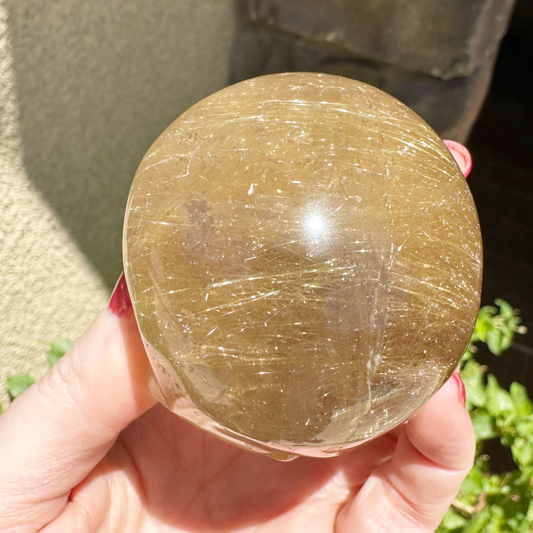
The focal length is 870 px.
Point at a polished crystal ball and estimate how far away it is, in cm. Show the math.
Location: (301, 262)
Opposite edges: (295, 73), (307, 455)
Apparent span = √((307 − 295)² + (455 − 73)²) = 382 px
Physical span ≈ 7.1 cm
Distance = focal length × physical span ÷ apparent span = 870 × 7.1 ÷ 382 = 16.2 cm
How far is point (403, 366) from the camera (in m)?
0.163
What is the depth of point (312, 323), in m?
0.157
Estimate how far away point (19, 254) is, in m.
0.232
